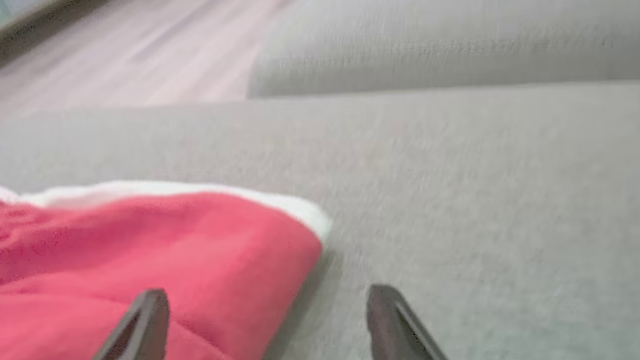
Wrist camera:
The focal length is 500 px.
I want to know how far pixel [493, 215] is from the camera. No need to be exact.
19 centimeters
whether pixel [389, 88] is farther from the viewer than pixel [37, 214]
yes
Which one's nearer, pixel [370, 24] or pixel [532, 235]?
pixel [532, 235]
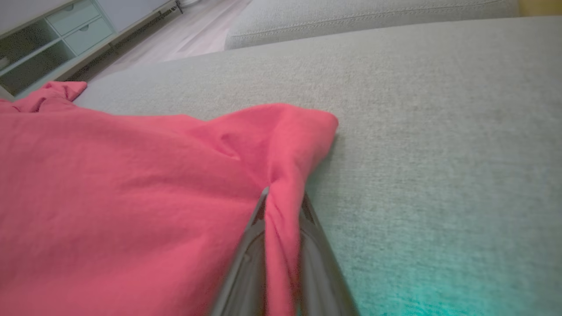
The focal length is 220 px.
I want to know how far pixel [382, 173] is from the camera. No need to be exact.
10 centimeters
whether pixel [112, 41] is farther from the viewer than pixel [491, 130]
yes
Which one's nearer, pixel [495, 161] or pixel [350, 64]?
pixel [495, 161]
